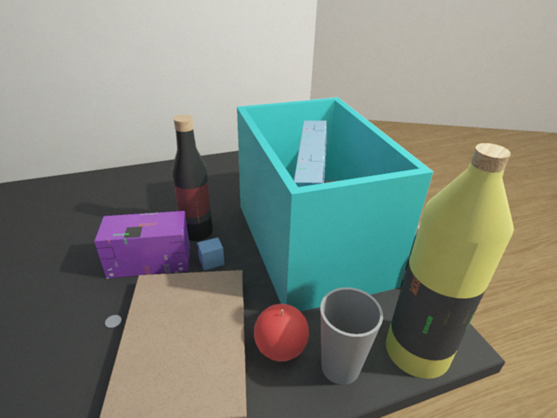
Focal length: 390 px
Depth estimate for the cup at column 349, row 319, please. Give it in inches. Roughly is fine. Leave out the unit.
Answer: 20
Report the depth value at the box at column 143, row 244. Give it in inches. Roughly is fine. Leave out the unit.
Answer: 24
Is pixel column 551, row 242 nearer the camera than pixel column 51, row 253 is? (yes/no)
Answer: No
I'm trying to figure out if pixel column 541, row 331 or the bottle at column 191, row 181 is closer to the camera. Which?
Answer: bottle at column 191, row 181
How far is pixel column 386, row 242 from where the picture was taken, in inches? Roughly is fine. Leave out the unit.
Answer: 22
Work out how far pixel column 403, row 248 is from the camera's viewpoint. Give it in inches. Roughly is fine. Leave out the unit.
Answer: 23
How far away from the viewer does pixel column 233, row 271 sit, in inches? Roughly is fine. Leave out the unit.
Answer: 25
